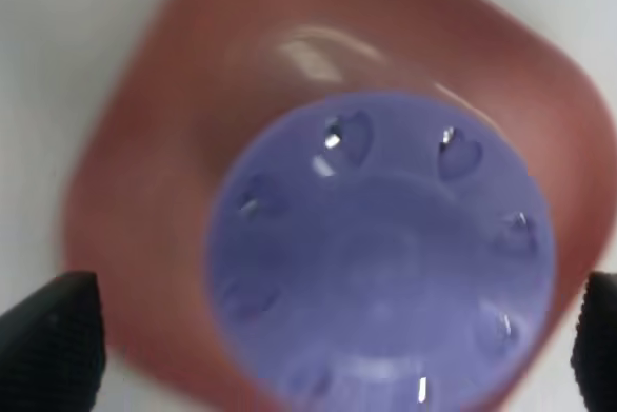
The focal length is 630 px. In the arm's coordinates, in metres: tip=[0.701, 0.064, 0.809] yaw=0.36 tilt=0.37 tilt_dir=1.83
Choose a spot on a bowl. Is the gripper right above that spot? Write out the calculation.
Bowl: pixel (200, 44)
Spot straight below the gripper: (334, 281)
Error right in the image ≈ -0.037 m
Error up in the image ≈ 0.064 m
Image right, in the arm's axes = (cos(yaw), sin(yaw)) = (cos(0.36), sin(0.36)) = (0.936, 0.352)
Image up, in the arm's axes = (-sin(yaw), cos(yaw)) = (-0.352, 0.936)
Move = error right × image right + error up × image up = -0.037 × (0.936, 0.352) + 0.064 × (-0.352, 0.936) = (-0.057, 0.047) m
Target = tip + move = (0.701, 0.064) + (-0.057, 0.047) = (0.644, 0.111) m
Length of the move = √((-0.057)² + 0.047²) = 0.074 m
Lined up (within 0.02 m)? 0.074 ≥ 0.02, so no
